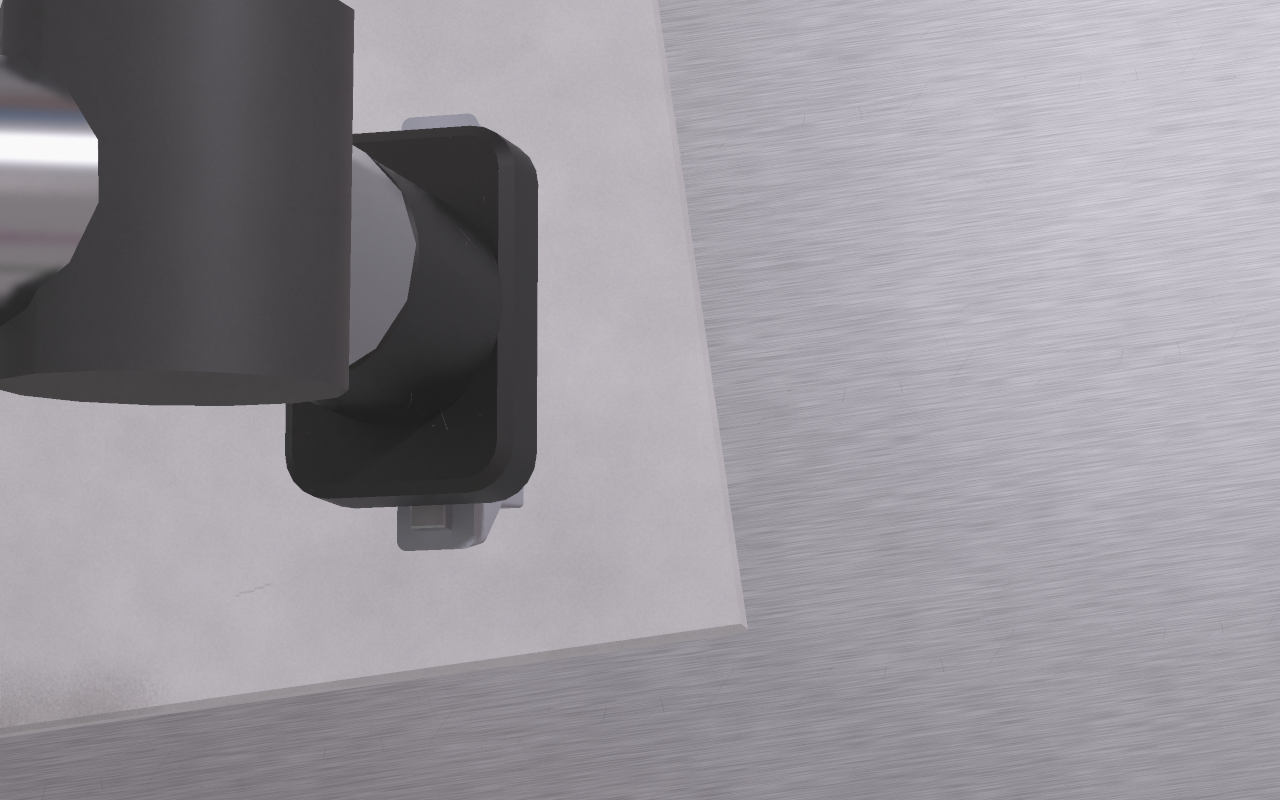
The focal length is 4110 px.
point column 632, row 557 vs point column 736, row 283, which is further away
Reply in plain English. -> Between point column 736, row 283 and point column 632, row 557, the one that lies farther from the camera is point column 736, row 283.
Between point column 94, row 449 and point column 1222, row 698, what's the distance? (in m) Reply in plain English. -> From point column 94, row 449 to point column 1222, row 698 it is 1.0 m.
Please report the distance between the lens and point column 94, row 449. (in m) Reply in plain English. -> Point column 94, row 449 sits 1.3 m from the camera.
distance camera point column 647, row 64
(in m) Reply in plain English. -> Point column 647, row 64 is at a depth of 1.3 m.
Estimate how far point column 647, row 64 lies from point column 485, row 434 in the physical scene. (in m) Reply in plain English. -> The direct distance between point column 485, row 434 and point column 647, row 64 works out to 0.3 m.
